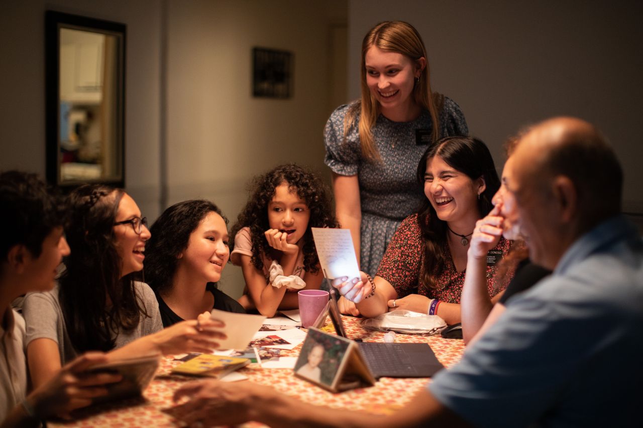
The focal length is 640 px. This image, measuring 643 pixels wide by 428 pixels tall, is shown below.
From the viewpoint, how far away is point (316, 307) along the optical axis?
7.17 feet

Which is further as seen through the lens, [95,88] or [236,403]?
[95,88]

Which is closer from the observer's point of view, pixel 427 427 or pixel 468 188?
pixel 427 427

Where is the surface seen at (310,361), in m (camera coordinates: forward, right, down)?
(1.71, -0.03, 0.39)

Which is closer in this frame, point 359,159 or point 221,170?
point 359,159

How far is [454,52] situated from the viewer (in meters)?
4.22

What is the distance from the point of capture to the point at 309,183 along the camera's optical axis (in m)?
2.71

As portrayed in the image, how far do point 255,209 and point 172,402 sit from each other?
1307mm

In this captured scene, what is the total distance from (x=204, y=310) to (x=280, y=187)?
627mm

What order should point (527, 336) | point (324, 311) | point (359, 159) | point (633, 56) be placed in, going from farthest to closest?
point (633, 56)
point (359, 159)
point (324, 311)
point (527, 336)

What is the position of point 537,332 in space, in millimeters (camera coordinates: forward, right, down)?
(1036, 349, 191)

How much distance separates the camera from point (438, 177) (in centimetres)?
257

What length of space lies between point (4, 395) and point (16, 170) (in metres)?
0.55

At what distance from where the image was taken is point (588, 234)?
3.51 ft

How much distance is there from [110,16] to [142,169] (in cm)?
110

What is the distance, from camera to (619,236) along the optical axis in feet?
3.48

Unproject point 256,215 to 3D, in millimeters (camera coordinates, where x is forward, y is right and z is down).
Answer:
(2754, -277, 6)

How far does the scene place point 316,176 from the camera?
2803 millimetres

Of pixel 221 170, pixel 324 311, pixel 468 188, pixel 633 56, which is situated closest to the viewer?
pixel 324 311

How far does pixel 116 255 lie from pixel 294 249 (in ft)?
2.79

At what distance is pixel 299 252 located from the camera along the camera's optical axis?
8.91ft

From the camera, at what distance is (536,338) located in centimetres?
104

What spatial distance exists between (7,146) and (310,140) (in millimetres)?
3489
